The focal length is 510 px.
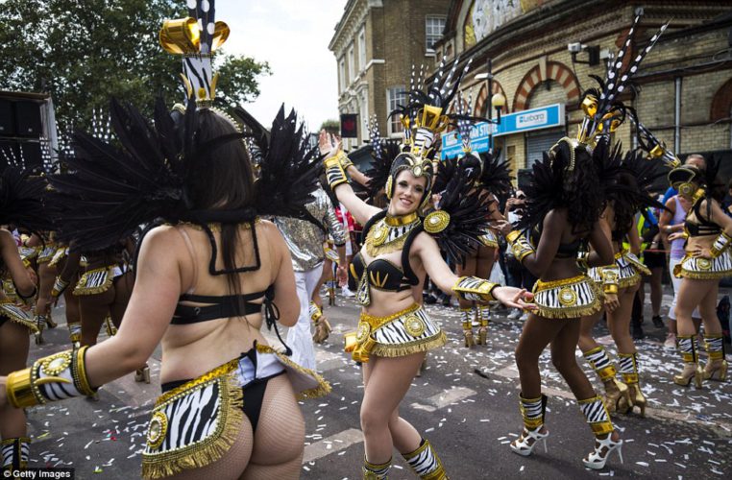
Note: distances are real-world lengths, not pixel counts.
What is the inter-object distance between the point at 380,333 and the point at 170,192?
1717 millimetres

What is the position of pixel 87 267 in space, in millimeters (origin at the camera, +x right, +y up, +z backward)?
(-2898, -285, -5301)

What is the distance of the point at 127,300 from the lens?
5312 mm

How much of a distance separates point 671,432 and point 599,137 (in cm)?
265

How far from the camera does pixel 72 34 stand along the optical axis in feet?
73.7

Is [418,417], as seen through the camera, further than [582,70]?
No

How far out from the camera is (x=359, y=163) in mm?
30125

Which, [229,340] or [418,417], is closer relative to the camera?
[229,340]

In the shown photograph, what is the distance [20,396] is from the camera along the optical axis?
1.68m

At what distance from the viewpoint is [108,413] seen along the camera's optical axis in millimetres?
5211

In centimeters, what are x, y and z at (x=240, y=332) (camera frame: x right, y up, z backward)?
(-50, -37, -203)

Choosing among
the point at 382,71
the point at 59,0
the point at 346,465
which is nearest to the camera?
the point at 346,465

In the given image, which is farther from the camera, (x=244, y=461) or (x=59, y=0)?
(x=59, y=0)

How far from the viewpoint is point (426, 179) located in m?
3.50

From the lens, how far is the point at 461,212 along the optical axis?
3273mm

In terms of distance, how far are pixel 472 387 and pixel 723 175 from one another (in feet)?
26.7

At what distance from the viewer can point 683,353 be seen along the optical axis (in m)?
5.49

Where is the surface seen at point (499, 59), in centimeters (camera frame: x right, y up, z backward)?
(513, 699, -1962)

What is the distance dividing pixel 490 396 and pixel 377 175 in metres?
2.61

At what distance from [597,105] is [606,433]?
9.31 feet

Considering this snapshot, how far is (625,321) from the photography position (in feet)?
16.8

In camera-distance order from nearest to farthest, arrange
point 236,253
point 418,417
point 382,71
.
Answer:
point 236,253, point 418,417, point 382,71

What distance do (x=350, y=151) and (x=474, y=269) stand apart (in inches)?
1222
